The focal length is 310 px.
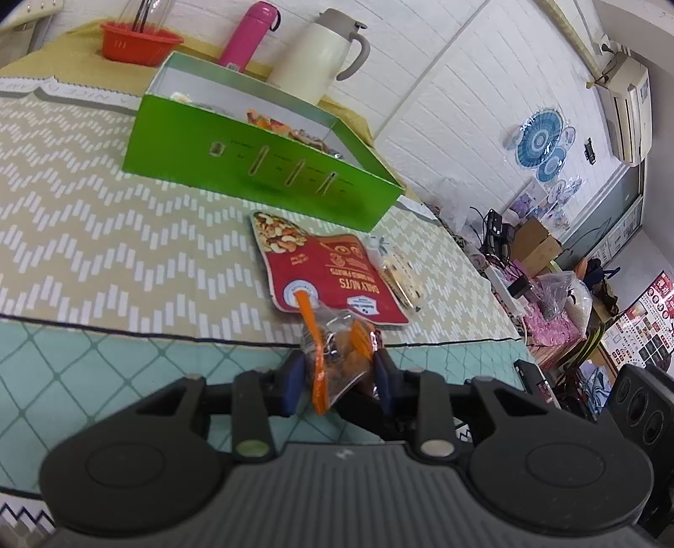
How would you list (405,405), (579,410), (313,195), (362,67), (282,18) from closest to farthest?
(405,405), (313,195), (282,18), (362,67), (579,410)

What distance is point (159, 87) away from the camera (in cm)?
30.7

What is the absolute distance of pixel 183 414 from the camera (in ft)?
0.226

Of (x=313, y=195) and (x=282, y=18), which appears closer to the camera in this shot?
(x=313, y=195)

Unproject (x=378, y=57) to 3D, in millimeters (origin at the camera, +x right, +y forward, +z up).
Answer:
(103, 668, 561)

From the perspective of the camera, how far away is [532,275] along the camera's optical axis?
4.914ft

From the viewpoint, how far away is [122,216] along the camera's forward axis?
17.2 centimetres

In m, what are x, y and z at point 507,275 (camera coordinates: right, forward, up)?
(0.657, 1.087, -0.002)

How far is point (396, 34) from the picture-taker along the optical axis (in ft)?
2.047

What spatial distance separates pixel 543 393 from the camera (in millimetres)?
341

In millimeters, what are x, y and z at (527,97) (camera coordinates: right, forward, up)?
(695, 867, 661)

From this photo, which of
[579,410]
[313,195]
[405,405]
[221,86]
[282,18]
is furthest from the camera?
[579,410]

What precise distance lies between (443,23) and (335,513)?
3.172 ft

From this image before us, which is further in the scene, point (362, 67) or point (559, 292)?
point (559, 292)

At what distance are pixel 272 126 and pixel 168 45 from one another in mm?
336

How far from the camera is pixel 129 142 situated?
18.4 cm

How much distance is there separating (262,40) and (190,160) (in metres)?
0.553

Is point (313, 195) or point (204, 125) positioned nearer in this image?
point (204, 125)

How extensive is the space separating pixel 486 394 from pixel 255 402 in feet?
0.216

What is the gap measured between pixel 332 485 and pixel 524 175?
1.509 meters

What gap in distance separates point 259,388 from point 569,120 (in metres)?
1.584

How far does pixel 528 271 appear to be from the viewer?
1448mm

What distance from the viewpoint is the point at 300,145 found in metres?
0.247
